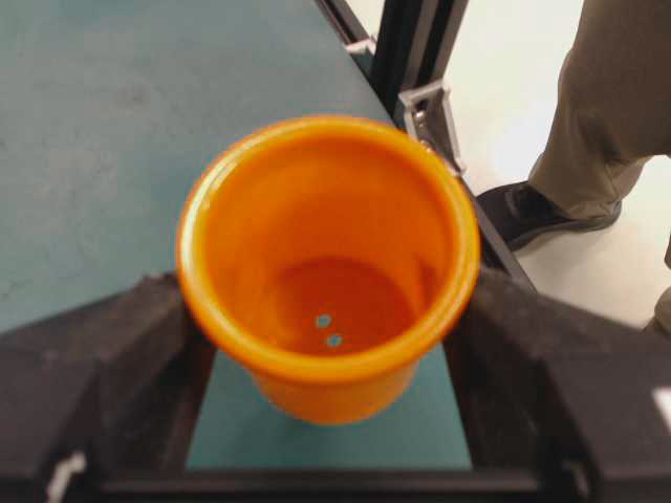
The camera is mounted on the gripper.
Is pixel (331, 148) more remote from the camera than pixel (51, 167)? No
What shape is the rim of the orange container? The rim of the orange container is round.
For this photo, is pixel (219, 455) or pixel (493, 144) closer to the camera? Pixel (219, 455)
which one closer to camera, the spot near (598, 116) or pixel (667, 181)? The spot near (598, 116)
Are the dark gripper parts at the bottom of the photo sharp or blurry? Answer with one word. Blurry
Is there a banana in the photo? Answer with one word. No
